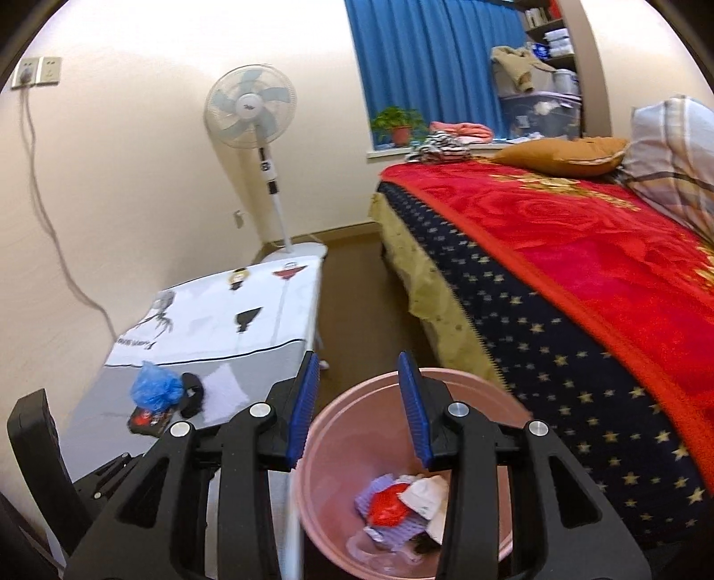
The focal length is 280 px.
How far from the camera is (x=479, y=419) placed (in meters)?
0.070

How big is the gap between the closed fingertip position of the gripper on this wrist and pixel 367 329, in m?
0.851

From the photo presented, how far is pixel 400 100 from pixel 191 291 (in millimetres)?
2094

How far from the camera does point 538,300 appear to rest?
0.212m

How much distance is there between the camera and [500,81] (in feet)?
5.128

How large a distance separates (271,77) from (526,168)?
1147 millimetres

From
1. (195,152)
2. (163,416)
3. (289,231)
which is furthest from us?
(289,231)

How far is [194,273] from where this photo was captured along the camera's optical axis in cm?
87.0

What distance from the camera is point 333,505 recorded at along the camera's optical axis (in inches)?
10.31

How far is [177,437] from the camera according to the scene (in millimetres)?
60

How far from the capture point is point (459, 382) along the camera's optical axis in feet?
1.000

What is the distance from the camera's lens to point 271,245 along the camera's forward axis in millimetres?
1653

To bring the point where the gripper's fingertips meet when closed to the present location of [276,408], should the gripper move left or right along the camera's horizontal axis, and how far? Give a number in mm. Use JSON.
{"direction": "left", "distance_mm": 27}

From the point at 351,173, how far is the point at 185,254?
3.514ft

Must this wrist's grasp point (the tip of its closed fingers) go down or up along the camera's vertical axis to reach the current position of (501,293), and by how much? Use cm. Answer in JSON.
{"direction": "up", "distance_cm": 3.6}

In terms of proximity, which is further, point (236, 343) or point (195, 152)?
point (195, 152)

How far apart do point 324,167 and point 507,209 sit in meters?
1.340

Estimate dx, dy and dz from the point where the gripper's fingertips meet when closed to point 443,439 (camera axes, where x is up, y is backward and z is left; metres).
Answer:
(-0.005, 0.062, -0.024)

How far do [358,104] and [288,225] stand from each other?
33.54 inches

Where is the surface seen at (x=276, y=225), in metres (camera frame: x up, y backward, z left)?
(0.421, -1.620, 0.494)

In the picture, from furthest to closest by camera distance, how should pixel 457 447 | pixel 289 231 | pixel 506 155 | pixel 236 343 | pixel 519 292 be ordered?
pixel 289 231, pixel 506 155, pixel 236 343, pixel 519 292, pixel 457 447

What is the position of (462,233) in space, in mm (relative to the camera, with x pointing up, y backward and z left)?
(86, -370, -153)

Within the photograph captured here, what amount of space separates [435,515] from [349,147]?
1.648m

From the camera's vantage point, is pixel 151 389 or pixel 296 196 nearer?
pixel 151 389

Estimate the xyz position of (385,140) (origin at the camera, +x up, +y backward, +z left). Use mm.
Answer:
(1064, -1699, -201)

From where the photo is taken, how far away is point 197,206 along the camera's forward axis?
92.3 centimetres
